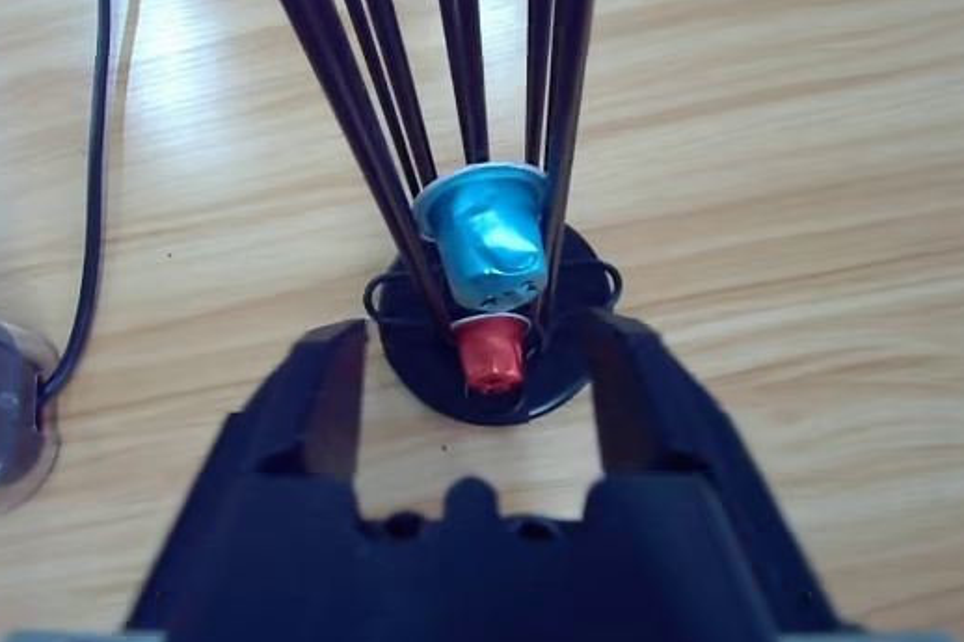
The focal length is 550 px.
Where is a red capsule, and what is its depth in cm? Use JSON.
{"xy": [488, 341], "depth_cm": 21.9}
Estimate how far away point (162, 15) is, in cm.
33.4
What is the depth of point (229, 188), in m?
0.298
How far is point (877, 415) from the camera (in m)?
0.243
